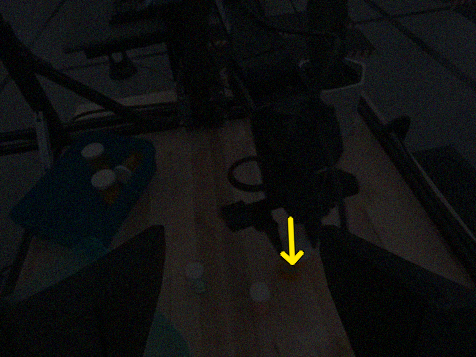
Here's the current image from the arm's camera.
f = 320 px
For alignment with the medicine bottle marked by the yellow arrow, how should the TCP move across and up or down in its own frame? 4.5 in to the right and 9.2 in down
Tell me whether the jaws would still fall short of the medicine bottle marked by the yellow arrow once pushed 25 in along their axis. nope
